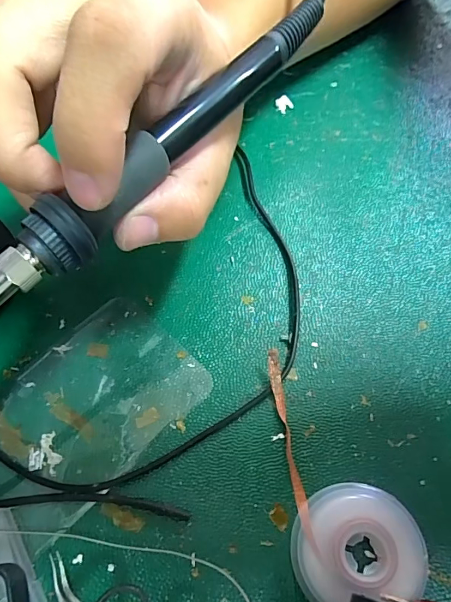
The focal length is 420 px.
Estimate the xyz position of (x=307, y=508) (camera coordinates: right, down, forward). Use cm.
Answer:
(3.4, 8.7, 16.3)

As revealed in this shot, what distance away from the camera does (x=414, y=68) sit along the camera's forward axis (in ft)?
1.019

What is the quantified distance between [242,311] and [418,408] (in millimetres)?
93

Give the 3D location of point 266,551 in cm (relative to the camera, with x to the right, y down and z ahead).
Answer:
(1.6, 10.2, 15.6)

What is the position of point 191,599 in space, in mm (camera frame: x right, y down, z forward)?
(-13, 117, 146)

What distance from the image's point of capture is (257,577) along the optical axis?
15.1 cm

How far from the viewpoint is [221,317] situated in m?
0.210

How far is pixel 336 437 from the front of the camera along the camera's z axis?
7.14 inches

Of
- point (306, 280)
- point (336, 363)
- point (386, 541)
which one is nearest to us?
point (386, 541)

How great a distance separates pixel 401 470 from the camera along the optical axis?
6.88 inches

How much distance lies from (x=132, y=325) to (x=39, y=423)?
6.2 cm

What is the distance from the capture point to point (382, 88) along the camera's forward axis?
300 mm

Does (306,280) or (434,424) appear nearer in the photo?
(434,424)

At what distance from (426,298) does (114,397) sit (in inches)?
6.50

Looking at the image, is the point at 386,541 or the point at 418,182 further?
the point at 418,182

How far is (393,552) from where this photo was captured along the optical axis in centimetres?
15.1

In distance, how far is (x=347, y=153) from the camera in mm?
270

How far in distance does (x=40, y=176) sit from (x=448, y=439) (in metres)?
0.192

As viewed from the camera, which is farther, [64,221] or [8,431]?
[8,431]

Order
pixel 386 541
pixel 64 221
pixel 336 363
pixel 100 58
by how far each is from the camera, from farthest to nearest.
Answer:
1. pixel 336 363
2. pixel 386 541
3. pixel 64 221
4. pixel 100 58

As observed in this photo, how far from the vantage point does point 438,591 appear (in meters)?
0.151

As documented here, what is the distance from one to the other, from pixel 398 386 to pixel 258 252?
9.7 cm

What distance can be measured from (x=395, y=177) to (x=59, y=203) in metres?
0.203
